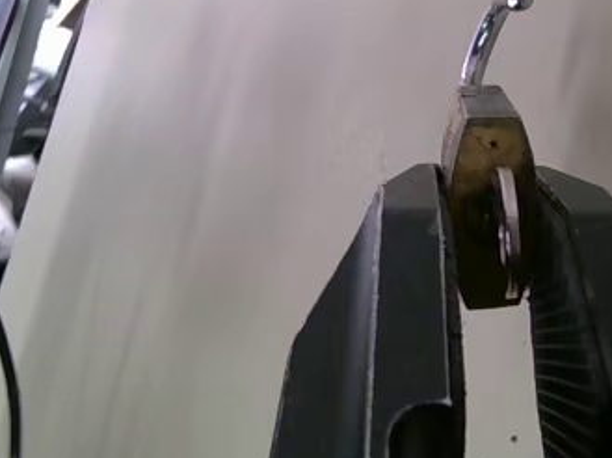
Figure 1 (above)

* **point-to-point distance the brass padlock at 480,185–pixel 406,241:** 0.019 metres
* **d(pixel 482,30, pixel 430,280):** 0.064 metres
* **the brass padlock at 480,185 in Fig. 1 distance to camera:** 0.090 metres
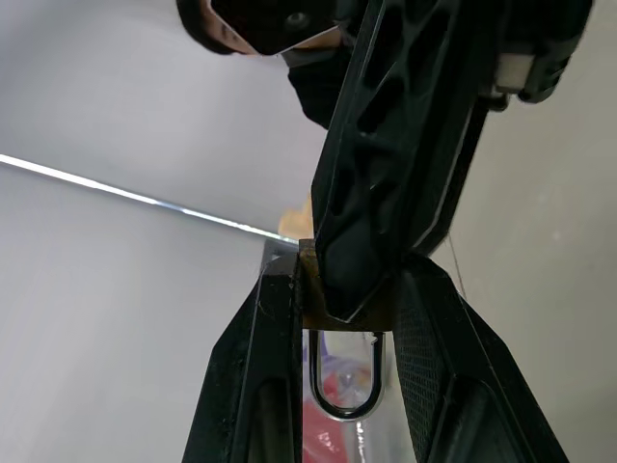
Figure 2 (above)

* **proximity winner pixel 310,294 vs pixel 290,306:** Pixel 290,306
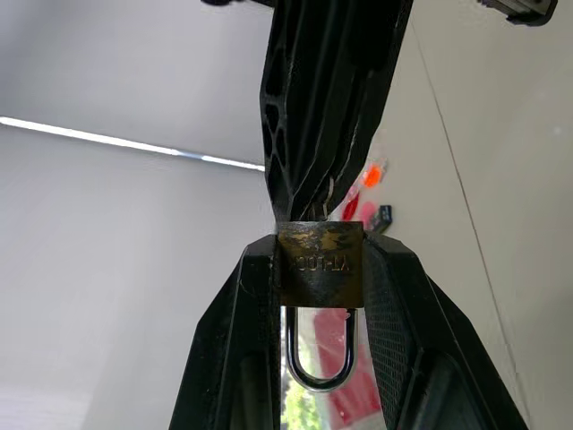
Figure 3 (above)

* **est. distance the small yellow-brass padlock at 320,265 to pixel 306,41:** 0.058 metres
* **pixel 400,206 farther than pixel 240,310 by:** 0.375 metres
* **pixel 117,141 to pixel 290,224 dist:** 0.998 metres
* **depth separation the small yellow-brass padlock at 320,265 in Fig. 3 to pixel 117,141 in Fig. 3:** 0.861 metres
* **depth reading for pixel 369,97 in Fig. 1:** 0.204 metres
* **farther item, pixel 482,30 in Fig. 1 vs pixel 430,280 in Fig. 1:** Pixel 482,30 in Fig. 1
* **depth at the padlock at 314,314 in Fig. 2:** 0.091 metres
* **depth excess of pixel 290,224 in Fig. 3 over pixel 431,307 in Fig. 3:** 0.032 metres
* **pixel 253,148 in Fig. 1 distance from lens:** 0.266 metres
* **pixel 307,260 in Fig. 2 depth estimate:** 0.091 metres
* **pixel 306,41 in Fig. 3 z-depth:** 0.089 metres
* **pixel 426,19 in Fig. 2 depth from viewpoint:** 0.071 metres
